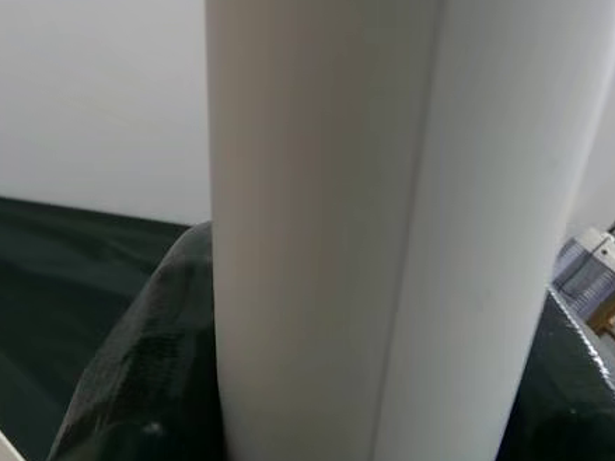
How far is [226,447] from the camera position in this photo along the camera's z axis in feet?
0.205

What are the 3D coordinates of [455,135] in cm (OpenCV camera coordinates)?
(1.3, -0.9, 5.2)

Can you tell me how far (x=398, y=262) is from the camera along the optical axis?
0.057 meters

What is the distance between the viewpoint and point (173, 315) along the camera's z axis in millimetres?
63

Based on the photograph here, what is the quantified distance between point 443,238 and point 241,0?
0.030 m

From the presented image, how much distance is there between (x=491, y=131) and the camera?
5.3 centimetres

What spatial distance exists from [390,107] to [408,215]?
11mm

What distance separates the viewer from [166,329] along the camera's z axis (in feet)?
0.202

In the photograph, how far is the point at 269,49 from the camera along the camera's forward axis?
5.3 centimetres

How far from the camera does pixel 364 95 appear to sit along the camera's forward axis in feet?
0.168

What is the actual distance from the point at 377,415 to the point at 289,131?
28 millimetres

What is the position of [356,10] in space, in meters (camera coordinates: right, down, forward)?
(0.004, -0.019, 0.048)

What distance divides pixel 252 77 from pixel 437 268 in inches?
1.03

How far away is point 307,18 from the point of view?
50 mm

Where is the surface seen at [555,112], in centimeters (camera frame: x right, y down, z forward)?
(2.3, -1.1, 5.3)

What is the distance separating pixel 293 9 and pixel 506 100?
2.1cm

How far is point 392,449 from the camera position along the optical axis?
0.057 meters

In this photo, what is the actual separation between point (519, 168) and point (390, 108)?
0.014 metres
